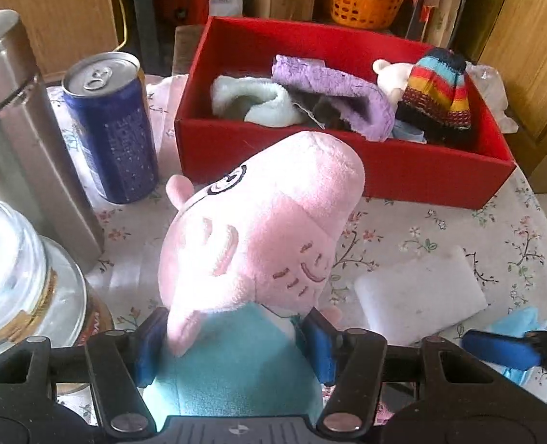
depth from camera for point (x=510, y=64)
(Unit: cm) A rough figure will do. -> 66 cm
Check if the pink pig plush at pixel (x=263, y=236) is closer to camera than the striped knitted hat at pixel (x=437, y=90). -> Yes
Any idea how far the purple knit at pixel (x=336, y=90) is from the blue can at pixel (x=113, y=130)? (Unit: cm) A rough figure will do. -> 15 cm
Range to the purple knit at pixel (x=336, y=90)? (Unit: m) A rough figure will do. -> 0.24 m
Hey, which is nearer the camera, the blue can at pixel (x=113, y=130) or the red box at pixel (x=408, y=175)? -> The blue can
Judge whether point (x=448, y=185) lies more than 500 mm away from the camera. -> No
